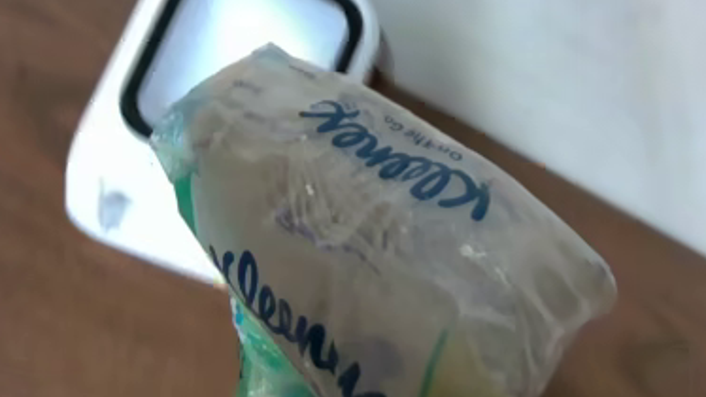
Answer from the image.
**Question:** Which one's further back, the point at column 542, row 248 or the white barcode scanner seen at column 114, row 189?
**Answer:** The white barcode scanner seen at column 114, row 189 is more distant.

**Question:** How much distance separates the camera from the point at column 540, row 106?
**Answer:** I'd say 12.6 inches.

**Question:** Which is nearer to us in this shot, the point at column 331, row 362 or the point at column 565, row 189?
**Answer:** The point at column 331, row 362 is in front.

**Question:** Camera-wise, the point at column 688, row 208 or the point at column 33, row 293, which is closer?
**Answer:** The point at column 33, row 293, it seems.

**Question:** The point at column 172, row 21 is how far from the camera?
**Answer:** Depth: 9.1 inches.

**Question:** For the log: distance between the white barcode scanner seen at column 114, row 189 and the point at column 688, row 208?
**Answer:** Straight line: 12.2 inches.

